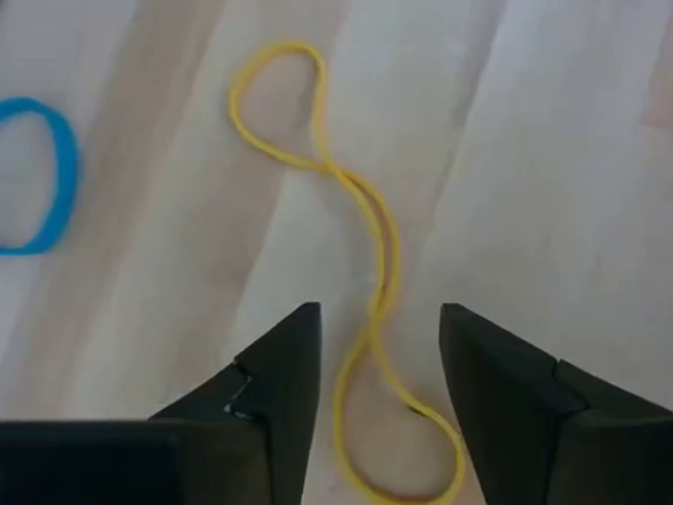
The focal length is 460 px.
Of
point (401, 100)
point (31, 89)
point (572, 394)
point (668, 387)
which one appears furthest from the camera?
point (31, 89)

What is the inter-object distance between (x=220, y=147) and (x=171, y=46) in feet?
0.143

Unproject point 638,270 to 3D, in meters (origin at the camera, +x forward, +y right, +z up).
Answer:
(0.115, 0.078, -0.004)

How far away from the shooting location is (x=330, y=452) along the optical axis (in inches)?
4.92

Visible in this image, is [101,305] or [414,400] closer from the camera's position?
[414,400]

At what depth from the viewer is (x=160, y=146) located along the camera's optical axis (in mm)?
152

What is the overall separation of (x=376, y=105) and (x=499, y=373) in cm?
9.2

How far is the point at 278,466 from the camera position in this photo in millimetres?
67

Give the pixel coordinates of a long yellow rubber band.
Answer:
(380,303)

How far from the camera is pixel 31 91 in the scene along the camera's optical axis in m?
0.168

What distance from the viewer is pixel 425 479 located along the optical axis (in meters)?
0.119

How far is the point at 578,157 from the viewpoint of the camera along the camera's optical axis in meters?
0.122

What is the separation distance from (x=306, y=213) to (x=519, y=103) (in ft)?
0.227

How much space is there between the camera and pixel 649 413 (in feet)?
0.192

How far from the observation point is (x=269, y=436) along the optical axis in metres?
0.062

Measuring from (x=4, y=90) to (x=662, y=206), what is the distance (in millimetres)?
221

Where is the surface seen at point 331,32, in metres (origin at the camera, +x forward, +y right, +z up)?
(0.145, -0.001, 0.070)

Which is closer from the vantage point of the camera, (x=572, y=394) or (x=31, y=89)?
(x=572, y=394)
